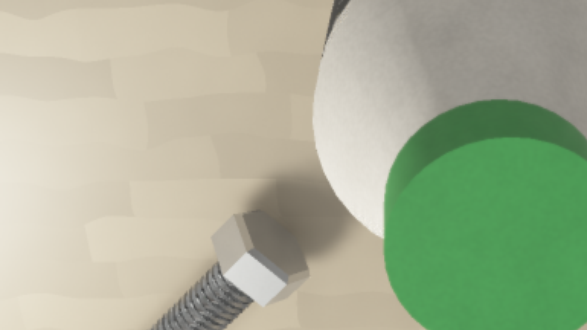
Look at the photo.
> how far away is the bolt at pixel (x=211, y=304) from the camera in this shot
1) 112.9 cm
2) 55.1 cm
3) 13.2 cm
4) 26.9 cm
4)
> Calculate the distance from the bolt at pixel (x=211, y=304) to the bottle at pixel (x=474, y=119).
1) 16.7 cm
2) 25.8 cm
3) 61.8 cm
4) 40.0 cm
1)
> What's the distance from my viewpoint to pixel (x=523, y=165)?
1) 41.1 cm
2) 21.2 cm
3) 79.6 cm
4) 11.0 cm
4)
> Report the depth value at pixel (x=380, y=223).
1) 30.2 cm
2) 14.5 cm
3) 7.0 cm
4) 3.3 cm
2)
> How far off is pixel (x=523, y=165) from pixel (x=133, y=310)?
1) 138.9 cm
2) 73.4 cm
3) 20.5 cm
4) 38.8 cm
3)
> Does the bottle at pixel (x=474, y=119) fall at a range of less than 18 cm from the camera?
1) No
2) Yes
2)
